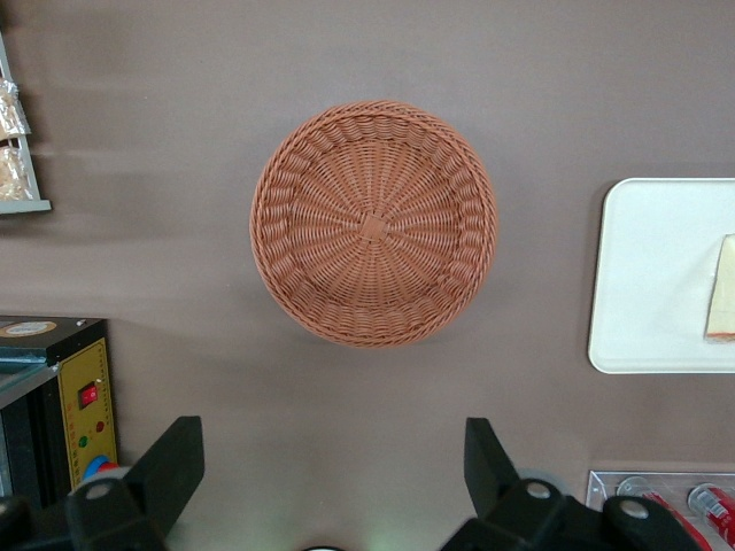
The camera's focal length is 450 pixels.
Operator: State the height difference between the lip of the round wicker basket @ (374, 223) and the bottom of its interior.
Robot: 44 mm
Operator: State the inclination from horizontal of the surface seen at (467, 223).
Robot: 53°
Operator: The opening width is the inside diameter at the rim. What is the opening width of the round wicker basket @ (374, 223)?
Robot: 274 mm
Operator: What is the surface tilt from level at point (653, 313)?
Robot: 0°
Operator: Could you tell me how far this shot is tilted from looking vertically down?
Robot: 11°
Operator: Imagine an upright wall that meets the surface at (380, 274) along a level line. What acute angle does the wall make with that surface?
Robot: 89°
